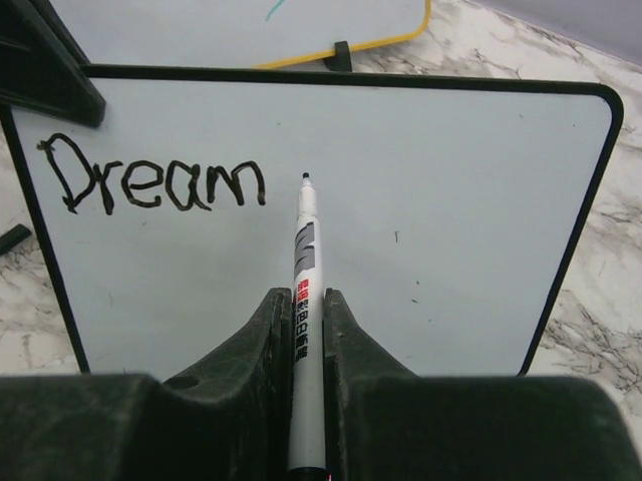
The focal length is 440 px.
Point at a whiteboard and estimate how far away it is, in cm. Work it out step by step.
Position in the image: (454, 164)
Opposite edges: (33, 220), (578, 232)
Span in pixels = √((578 - 33)² + (232 - 220)²) = 545 px
Actual span ≈ 29.3 cm
Distance = focal length × actual span / span in pixels = 440 × 29.3 / 545 = 23.7 cm
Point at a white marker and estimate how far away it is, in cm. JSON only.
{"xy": [306, 441], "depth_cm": 9.2}
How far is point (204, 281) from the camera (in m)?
0.242
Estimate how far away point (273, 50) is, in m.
0.409
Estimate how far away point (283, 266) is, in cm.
24.0
